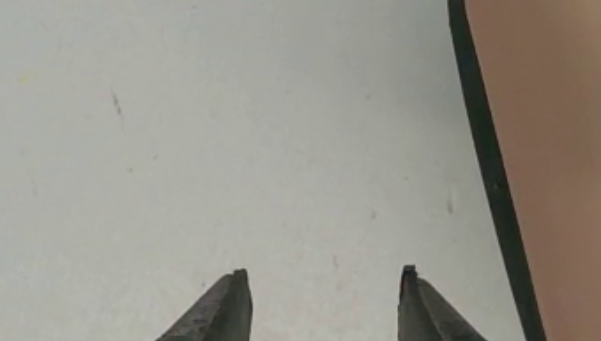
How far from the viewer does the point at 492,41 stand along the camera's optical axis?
0.694ft

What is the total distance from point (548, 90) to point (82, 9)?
0.178 meters

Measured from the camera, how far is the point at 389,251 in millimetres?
263

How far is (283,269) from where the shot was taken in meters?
0.275

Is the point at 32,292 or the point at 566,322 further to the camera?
the point at 32,292

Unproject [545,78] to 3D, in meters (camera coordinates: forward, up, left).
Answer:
(0.220, 0.026, -0.071)

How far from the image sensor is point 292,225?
0.898 feet

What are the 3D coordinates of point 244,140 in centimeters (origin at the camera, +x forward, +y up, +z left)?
(27.9, 1.0, 2.0)

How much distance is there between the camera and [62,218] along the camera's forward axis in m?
0.303

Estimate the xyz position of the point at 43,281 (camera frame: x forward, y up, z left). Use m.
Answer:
(0.307, -0.045, 0.103)

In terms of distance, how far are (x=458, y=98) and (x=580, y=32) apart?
1.73 inches

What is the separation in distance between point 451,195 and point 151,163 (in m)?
0.113

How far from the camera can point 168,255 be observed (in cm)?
28.9

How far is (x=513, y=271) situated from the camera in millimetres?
210

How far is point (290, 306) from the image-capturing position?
0.275 m

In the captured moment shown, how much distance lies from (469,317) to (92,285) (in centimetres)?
14.6

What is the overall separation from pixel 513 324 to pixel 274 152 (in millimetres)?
102

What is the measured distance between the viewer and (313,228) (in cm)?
27.1

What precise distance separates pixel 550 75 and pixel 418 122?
0.170ft
